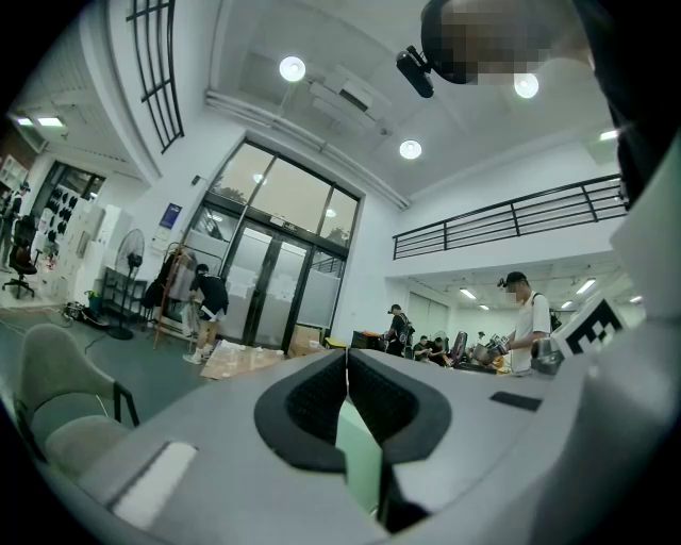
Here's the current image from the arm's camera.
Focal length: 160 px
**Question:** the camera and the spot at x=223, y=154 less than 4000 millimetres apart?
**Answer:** yep

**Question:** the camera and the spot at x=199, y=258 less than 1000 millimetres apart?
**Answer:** nope

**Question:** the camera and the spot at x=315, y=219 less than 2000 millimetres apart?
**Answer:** nope

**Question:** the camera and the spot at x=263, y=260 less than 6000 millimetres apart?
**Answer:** yep

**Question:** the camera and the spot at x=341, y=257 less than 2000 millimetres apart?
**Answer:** nope

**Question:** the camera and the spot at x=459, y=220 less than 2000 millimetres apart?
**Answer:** nope

